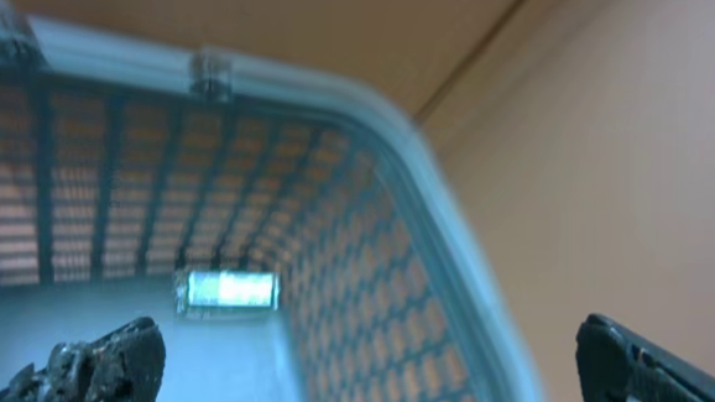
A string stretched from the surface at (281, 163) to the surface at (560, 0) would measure 44.4 centimetres.
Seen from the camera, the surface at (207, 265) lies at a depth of 44.0 centimetres.
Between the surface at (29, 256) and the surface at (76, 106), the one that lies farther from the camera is the surface at (29, 256).
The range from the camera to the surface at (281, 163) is 35.0 centimetres.
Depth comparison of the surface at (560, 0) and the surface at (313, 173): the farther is the surface at (560, 0).
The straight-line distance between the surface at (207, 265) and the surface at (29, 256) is 15.1 centimetres.
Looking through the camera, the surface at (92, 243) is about 34.8 centimetres away.
